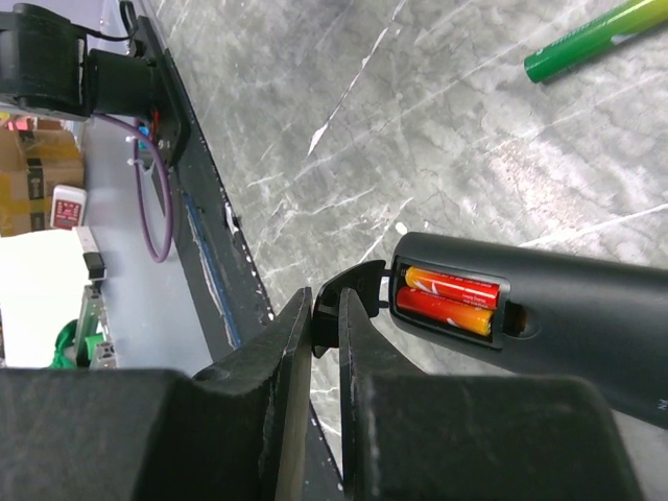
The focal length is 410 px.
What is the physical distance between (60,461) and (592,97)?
0.547ft

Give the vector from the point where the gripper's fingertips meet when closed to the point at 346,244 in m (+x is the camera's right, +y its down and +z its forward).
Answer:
(0.008, -0.020, 0.089)

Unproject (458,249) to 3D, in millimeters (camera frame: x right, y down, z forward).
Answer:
(47, 1, 165)

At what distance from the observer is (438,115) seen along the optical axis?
0.610 ft

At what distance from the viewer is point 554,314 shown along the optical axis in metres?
0.134

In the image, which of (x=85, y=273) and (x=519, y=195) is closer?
(x=519, y=195)

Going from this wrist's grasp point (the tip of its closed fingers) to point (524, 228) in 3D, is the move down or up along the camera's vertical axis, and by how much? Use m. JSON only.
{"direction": "up", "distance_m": 0.026}

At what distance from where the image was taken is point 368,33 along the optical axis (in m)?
0.216

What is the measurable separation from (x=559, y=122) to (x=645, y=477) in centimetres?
14.5

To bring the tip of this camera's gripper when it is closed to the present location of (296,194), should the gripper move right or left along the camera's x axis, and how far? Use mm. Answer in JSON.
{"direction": "left", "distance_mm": 24}

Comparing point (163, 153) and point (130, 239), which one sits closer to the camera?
point (163, 153)

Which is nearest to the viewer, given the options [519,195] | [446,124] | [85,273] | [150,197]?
[519,195]

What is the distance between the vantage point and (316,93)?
252 millimetres

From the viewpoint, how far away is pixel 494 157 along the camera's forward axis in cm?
16.7

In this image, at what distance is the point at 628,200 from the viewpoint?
133 mm

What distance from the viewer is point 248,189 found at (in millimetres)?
322

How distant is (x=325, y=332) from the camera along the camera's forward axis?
14.5cm

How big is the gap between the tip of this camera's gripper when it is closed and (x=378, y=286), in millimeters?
34

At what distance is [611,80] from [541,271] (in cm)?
6.7

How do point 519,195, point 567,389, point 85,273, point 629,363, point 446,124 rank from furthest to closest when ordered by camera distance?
1. point 85,273
2. point 446,124
3. point 519,195
4. point 629,363
5. point 567,389

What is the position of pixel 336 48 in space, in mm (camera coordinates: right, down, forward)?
(-3, -115, 236)

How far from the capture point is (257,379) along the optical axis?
0.233ft

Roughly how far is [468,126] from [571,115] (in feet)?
0.136

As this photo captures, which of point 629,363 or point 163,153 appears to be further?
point 163,153

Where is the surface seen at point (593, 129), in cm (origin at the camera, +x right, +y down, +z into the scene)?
(8.6, -4.1, 13.9)

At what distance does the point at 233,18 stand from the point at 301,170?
15.9 cm

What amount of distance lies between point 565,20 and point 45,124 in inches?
37.21
